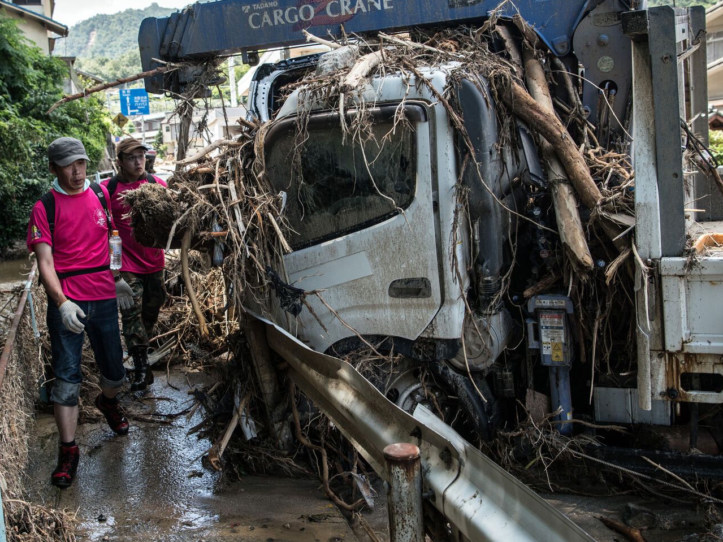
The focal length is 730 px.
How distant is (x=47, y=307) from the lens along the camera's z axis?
463 centimetres

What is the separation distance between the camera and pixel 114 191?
5694 millimetres

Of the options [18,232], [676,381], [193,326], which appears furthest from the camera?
[18,232]

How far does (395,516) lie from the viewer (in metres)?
2.42

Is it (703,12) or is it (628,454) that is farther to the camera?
(703,12)

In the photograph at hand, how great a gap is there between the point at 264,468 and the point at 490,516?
2.82 meters

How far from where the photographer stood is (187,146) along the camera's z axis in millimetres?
5833

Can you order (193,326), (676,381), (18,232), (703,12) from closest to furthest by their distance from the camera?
(676,381) < (703,12) < (193,326) < (18,232)

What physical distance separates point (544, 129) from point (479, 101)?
1.48 feet

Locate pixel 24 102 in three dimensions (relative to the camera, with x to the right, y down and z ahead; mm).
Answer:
(-8076, -4057, 16727)

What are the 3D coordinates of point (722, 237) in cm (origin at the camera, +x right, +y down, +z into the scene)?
(200, -19, 431)

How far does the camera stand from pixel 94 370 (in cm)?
656

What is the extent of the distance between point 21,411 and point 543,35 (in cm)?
427

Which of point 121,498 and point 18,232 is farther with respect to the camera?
point 18,232

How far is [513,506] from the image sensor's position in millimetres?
2160

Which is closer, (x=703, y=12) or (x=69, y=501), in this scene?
(x=69, y=501)

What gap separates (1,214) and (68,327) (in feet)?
44.1

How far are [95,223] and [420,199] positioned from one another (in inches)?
88.4

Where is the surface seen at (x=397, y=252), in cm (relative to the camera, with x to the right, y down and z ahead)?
(19, -10, 408)

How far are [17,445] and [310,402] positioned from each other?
5.71ft

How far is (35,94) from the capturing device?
1703 cm

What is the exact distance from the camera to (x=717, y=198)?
571 cm

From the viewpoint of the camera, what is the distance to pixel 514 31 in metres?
5.20
